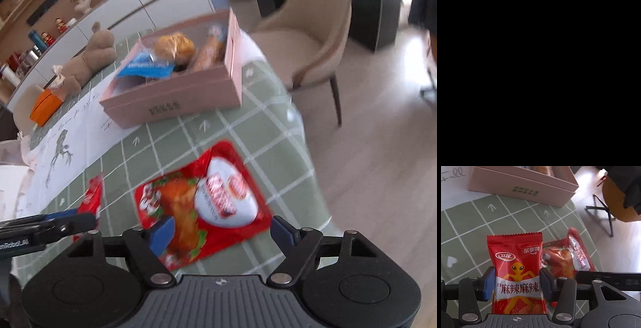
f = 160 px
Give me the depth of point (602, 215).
Approx. 213.5 cm
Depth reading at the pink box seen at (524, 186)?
Approx. 25.5 cm
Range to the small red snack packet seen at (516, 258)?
Approx. 15.3 cm
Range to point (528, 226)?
Approx. 26.6 cm
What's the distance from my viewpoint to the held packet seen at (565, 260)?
Approx. 24.6 cm
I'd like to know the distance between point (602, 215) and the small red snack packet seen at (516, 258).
Approx. 222.9 cm
